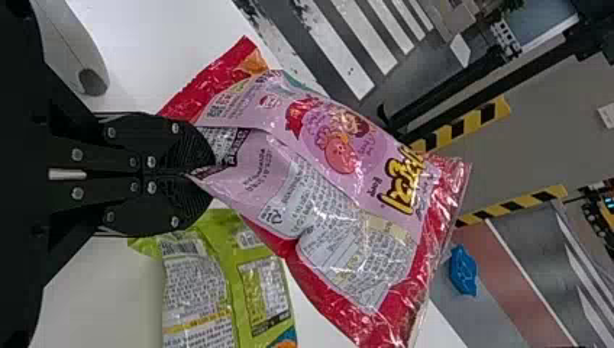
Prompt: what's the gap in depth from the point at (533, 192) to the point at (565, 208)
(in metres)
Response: 3.10 m

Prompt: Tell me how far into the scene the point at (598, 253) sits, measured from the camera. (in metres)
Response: 5.35 m

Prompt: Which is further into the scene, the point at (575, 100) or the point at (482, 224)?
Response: The point at (482, 224)

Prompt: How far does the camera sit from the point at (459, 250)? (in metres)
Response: 2.24 m

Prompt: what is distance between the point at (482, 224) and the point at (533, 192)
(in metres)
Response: 0.89 m

